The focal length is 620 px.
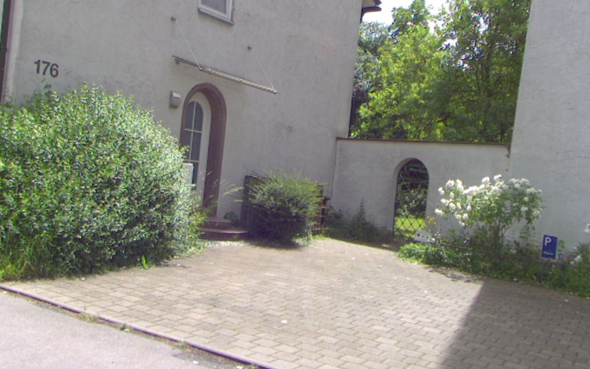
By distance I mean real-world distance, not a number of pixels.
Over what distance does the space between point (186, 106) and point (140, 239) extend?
416cm

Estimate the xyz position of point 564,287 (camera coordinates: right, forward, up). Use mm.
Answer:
(4297, 10164, -1588)

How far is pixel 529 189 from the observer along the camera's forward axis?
35.2ft

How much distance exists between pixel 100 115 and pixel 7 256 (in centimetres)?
244

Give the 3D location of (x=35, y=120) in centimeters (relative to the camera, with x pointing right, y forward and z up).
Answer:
(-341, 794, 80)

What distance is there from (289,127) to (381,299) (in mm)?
6930

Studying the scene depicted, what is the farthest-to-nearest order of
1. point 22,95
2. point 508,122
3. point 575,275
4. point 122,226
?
1. point 508,122
2. point 575,275
3. point 22,95
4. point 122,226

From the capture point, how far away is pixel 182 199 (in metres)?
9.39

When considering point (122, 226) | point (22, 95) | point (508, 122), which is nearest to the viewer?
point (122, 226)

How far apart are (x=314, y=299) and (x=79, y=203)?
2.93 meters

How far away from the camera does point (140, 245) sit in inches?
311

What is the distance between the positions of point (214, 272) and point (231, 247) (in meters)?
2.51

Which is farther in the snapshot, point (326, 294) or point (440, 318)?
point (326, 294)

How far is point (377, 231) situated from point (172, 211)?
282 inches

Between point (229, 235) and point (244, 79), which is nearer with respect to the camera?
point (229, 235)

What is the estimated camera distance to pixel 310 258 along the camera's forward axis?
10.4 meters

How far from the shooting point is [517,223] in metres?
12.4

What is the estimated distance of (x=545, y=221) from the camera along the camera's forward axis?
12.0 metres

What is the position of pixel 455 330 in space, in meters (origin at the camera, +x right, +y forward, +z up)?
(1.65, 6.50, -1.45)

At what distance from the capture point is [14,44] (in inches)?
347

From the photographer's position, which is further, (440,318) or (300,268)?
(300,268)

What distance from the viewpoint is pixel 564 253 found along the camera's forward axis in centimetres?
1173

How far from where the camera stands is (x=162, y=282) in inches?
280
